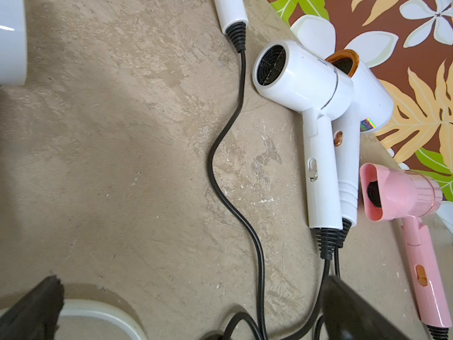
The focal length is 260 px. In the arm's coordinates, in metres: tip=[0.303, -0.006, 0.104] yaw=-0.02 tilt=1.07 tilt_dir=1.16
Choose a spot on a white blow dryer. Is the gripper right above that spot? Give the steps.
White blow dryer: pixel (303, 83)
Where the gripper would land: (109, 291)
Gap right in the picture ~ 0.171 m
Gap up in the picture ~ 0.190 m
Picture right, in the arm's axes = (cos(yaw), sin(yaw)) = (cos(-0.02), sin(-0.02)) = (1.000, -0.020)
Picture up, in the arm's axes = (-sin(yaw), cos(yaw)) = (0.020, 1.000)
Move = gap right * picture right + gap up * picture up = 0.171 * (1.000, -0.020) + 0.190 * (0.020, 1.000) = (0.175, 0.187) m
Goal = tip + move = (0.303, -0.006) + (0.175, 0.187) = (0.478, 0.181) m
Distance to move = sqrt(0.175**2 + 0.187**2) = 0.256 m
Lined up (within 0.02 m)? 0.256 >= 0.02, so no
